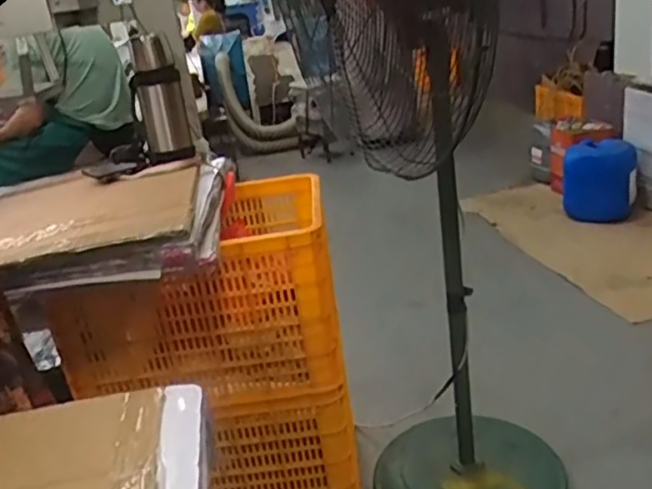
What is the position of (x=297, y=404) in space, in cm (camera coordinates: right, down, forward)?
(-6.9, 38.2, 159.1)

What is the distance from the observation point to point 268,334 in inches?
59.69

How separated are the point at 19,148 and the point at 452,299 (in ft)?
6.513

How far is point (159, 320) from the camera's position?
4.936 ft

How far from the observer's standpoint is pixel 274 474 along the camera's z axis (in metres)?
1.674

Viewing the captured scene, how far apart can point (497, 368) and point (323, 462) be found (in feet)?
1.878

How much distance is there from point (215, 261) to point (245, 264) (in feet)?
0.557

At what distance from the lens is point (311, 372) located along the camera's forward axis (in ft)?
5.054

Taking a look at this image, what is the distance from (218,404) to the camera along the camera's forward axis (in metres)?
1.591

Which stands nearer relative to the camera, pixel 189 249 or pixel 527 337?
pixel 189 249

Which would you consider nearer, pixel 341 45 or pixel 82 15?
pixel 341 45

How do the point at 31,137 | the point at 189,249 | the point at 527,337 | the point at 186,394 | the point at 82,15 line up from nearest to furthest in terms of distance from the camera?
the point at 186,394 < the point at 189,249 < the point at 82,15 < the point at 527,337 < the point at 31,137

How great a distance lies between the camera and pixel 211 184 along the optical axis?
62.85 inches

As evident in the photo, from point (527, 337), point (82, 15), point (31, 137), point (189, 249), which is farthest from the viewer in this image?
point (31, 137)

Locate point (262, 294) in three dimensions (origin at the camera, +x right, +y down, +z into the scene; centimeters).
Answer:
(-14.2, 11.2, 147.9)

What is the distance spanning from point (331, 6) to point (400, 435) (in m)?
1.217

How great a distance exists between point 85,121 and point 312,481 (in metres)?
1.757

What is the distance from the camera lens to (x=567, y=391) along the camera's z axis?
186.6cm

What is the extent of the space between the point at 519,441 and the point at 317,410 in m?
0.599

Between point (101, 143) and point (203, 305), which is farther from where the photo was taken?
point (101, 143)

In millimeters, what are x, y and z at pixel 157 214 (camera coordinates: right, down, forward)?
(-350, -61, 1379)

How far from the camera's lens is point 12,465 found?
74.2 centimetres

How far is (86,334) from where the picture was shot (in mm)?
1507
